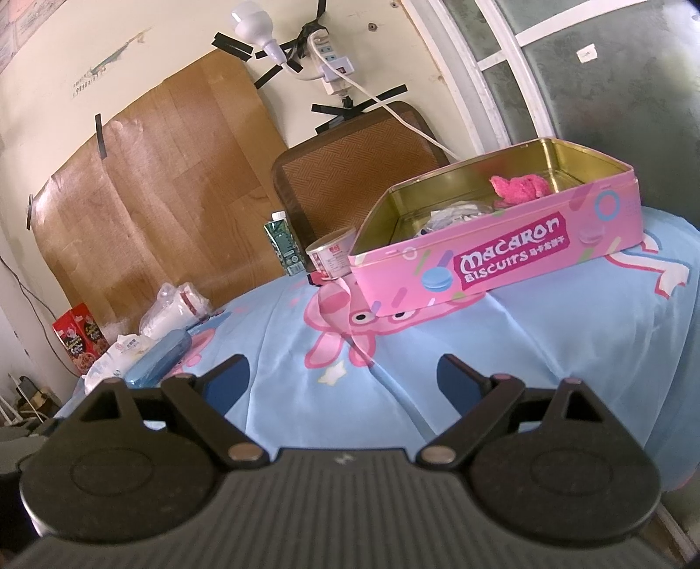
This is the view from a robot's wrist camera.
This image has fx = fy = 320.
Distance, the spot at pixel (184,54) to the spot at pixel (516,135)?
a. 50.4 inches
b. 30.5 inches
b
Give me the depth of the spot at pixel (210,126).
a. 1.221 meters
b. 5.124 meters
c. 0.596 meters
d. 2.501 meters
c
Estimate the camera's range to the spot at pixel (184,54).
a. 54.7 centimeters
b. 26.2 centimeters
a
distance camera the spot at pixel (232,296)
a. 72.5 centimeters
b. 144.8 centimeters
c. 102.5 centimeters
a
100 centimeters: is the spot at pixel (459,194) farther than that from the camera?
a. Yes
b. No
b
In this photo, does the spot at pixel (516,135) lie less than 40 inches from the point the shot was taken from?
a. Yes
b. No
a
